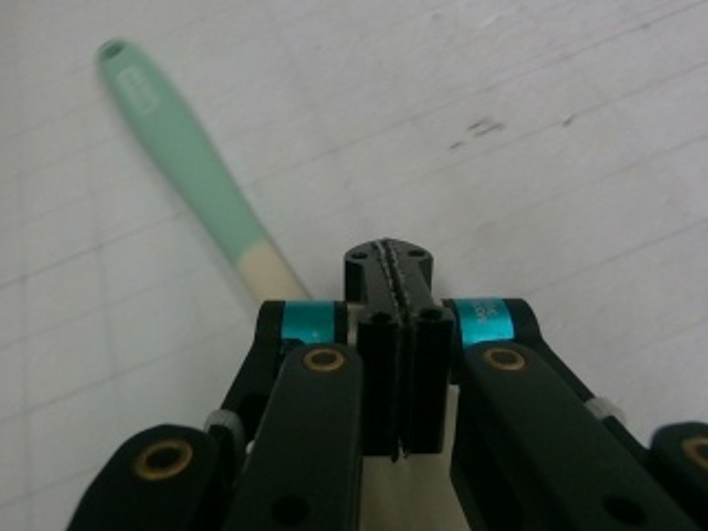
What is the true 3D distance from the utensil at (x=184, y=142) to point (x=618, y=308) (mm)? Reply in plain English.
My estimate is 122mm.
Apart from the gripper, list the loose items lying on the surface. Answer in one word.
Utensil
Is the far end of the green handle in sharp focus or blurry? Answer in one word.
Blurry
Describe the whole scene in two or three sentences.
A black gripper with teal bands on its fingers reaches in from the bottom of the view, with its jaws closed together. Behind and below it, a utensil with a pale green handle and a beige section lies on a whitish surface. The surface has faint lines across it and a few small dark marks.
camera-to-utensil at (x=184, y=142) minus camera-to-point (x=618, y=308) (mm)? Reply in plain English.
Roughly 38mm.
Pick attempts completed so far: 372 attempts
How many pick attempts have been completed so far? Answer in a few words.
372 attempts
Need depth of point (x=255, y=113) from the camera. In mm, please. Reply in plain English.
144mm from the camera.
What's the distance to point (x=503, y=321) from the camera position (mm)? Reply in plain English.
I'd say 78mm.
